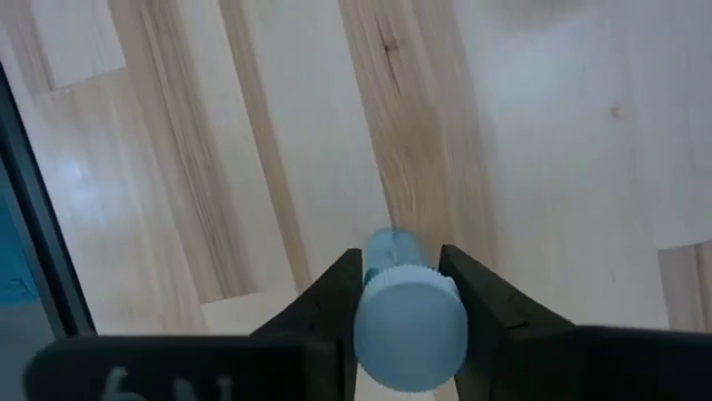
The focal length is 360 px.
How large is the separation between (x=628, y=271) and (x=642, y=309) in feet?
0.051

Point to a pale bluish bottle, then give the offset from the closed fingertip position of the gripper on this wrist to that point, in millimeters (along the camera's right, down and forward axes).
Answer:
[406, 321], offset (-1, 4, -38)

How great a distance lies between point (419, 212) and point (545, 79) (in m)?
0.064

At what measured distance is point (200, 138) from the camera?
144 millimetres

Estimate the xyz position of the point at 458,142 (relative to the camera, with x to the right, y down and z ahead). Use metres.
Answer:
(0.036, -0.023, 0.131)

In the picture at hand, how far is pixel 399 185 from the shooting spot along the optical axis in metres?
0.136

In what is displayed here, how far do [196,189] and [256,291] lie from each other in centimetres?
4.8

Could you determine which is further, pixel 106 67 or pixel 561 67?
pixel 106 67

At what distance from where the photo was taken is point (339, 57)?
13.2 cm

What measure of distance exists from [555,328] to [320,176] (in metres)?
0.098

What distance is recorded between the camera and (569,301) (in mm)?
135

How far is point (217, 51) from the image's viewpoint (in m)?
0.138

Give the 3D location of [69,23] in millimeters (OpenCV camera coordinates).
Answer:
(-116, -73, 143)

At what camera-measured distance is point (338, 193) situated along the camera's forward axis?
0.140m

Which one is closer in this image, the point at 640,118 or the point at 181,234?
the point at 640,118

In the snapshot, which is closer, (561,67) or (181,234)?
(561,67)

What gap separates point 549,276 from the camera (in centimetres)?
13.5

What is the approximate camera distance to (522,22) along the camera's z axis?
0.123m
